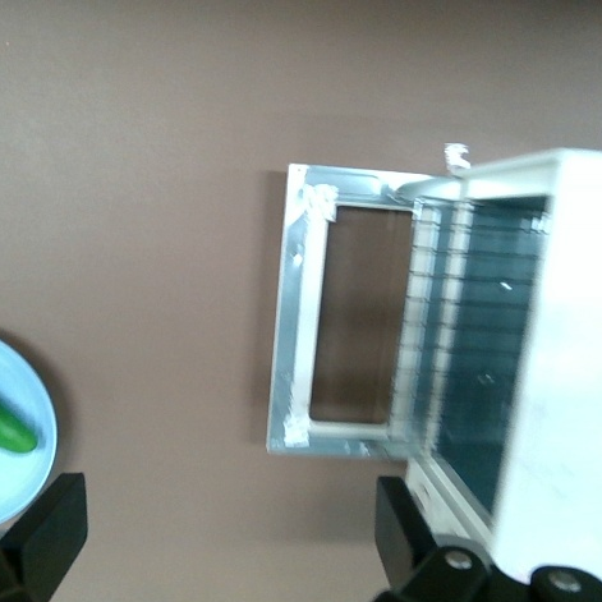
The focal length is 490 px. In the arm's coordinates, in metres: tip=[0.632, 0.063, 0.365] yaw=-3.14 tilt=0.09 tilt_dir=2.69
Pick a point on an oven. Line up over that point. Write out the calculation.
Oven: pixel (598, 385)
Where the gripper would land: (236, 300)
Offset right in the image ~ 0.250 m
Offset up in the image ~ -0.035 m
Image right, in the arm's axes = (cos(yaw), sin(yaw)) = (cos(-3.14), sin(-3.14)) = (-1.000, -0.002)
Image up, in the arm's axes = (-sin(yaw), cos(yaw)) = (0.002, -1.000)
Move = offset right * image right + offset up * image up = 0.250 * (-1.000, -0.002) + (-0.035) * (0.002, -1.000) = (-0.250, 0.035) m
Target = tip + move = (0.632, 0.063) + (-0.250, 0.035) = (0.382, 0.098) m
Distance to move = sqrt((-0.250)**2 + 0.035**2) = 0.252 m
Already lined up (within 0.02 m)? 0.252 >= 0.02, so no
